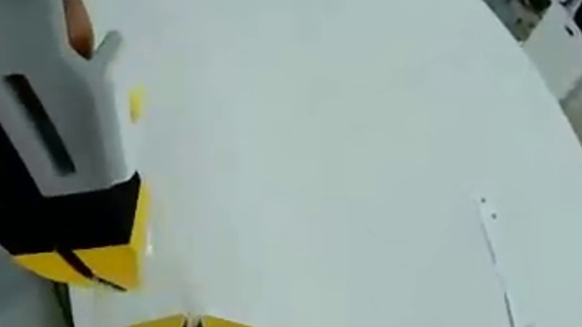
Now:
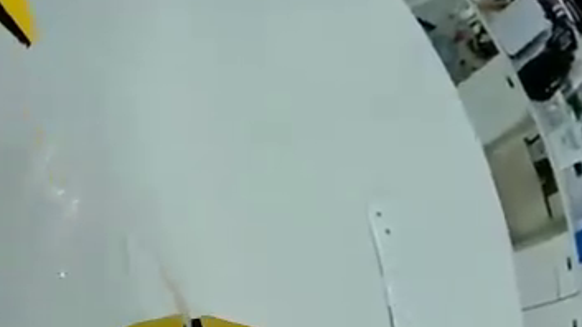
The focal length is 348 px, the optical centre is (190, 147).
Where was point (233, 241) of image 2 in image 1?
[351, 257]
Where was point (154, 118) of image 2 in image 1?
[252, 145]
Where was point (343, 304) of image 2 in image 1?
[462, 300]
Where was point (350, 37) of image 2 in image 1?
[417, 22]
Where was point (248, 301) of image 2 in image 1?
[373, 315]
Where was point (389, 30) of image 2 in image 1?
[450, 6]
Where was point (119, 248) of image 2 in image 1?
[240, 285]
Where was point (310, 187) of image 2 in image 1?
[415, 186]
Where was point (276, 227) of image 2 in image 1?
[390, 234]
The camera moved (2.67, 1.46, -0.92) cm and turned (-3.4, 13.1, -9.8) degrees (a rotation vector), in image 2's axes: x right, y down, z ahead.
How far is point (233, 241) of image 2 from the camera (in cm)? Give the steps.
Match in image 1: (351, 257)
Lens distortion: too large to triangulate
Estimated depth ≈ 41.2 cm
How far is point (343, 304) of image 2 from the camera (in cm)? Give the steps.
Match in image 1: (462, 300)
Lens distortion: too large to triangulate
Estimated depth ≈ 41.6 cm
